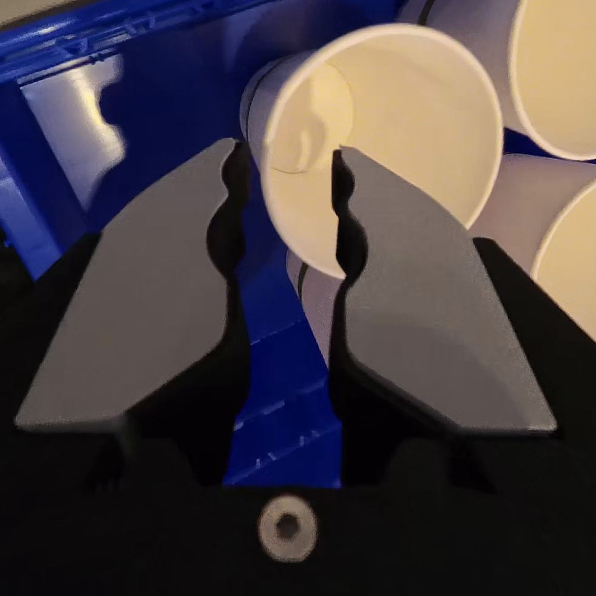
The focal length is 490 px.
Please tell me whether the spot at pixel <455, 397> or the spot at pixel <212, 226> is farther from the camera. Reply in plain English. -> The farther one is the spot at pixel <212, 226>.
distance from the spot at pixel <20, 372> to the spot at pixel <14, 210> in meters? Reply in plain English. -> My estimate is 0.14 meters.
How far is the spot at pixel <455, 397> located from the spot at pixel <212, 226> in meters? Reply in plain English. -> Around 0.05 meters.
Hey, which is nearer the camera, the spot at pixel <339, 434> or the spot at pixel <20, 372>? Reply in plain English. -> That would be the spot at pixel <20, 372>.
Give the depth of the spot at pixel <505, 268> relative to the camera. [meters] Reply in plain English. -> I'd say 0.09 meters.
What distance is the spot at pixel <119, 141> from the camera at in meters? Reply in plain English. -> Roughly 0.23 meters from the viewpoint.
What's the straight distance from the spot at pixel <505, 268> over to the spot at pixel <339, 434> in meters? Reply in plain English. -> It comes to 0.18 meters.
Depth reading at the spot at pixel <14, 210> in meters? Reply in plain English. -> It's roughly 0.19 meters from the lens.
